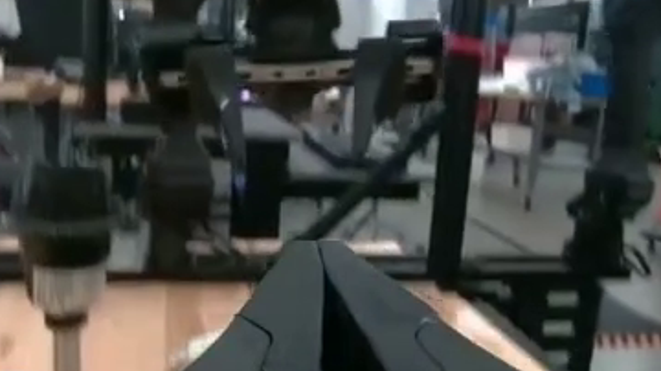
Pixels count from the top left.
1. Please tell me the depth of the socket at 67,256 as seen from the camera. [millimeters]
232 mm.
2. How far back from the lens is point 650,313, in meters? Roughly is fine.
3.22 m.
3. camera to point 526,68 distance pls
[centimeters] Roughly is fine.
556 cm.
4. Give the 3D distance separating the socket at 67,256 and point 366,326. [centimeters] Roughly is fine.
19 cm.
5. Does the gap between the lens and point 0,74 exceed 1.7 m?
Yes.
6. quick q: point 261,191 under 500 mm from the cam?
No.
